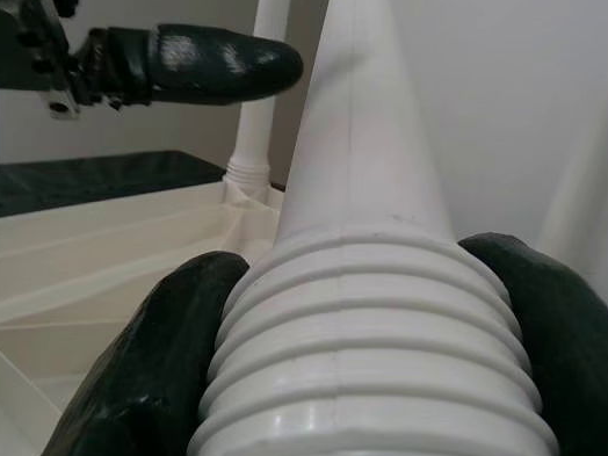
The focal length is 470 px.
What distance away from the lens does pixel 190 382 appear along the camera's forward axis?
2.48 inches

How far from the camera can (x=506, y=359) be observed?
61 millimetres

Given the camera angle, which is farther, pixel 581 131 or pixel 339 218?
pixel 581 131

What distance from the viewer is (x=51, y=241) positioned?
32.9cm

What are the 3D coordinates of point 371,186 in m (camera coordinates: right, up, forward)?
(0.012, 0.007, 0.083)

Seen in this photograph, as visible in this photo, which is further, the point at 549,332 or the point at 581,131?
the point at 581,131

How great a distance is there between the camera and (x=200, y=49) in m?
0.121

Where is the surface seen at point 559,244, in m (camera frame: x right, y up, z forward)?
(0.236, -0.015, 0.431)

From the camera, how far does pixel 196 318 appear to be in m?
0.069

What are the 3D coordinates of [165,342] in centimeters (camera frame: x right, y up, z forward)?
(-1.9, -1.6, 6.5)

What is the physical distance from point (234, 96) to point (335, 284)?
0.258 feet

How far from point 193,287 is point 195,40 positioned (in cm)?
7.5

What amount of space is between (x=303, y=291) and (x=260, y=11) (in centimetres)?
45.4

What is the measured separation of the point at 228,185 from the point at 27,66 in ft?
1.159

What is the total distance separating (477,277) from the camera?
0.218ft

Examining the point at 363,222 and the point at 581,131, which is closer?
the point at 363,222

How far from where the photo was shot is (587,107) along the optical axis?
16.04 inches

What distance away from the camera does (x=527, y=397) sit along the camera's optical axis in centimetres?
6.1

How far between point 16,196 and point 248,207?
22.2cm

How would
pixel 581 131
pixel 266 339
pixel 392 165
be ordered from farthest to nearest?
pixel 581 131 → pixel 392 165 → pixel 266 339

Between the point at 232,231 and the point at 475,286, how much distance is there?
1.205 feet

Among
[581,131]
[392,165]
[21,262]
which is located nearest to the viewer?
[392,165]

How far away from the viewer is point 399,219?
0.074 metres
